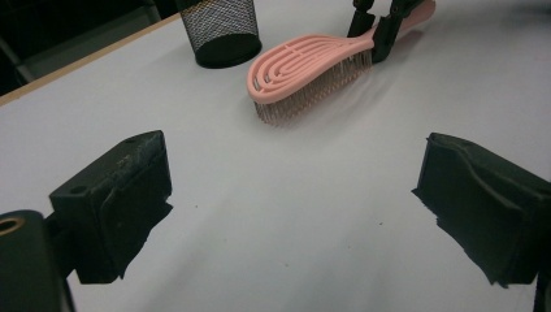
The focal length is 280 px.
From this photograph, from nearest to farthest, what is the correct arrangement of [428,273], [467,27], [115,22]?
[428,273] < [467,27] < [115,22]

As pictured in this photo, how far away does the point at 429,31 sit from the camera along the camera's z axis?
317 millimetres

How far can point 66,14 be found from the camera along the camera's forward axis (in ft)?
4.74

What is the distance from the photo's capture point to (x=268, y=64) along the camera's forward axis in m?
0.24

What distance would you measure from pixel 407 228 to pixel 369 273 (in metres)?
0.03

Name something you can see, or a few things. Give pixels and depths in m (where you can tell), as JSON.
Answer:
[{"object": "mesh cup", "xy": [222, 31]}, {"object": "hairbrush", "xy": [306, 73], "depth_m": 0.220}]

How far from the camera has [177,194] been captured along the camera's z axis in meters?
0.19

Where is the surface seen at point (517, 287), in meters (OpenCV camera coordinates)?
(0.107, 0.058, 0.123)

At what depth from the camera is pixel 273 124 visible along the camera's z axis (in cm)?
23.5

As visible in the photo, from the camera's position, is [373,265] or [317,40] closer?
[373,265]

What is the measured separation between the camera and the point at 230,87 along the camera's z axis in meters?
0.29

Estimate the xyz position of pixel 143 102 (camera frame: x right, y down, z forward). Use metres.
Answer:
(-0.139, -0.057, 0.295)

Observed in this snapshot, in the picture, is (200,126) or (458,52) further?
(458,52)

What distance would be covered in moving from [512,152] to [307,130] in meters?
0.13

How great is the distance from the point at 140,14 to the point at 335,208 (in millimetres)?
1962

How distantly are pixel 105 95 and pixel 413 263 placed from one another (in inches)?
13.48

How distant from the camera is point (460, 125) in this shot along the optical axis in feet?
0.66

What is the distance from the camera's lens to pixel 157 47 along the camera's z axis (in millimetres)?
407
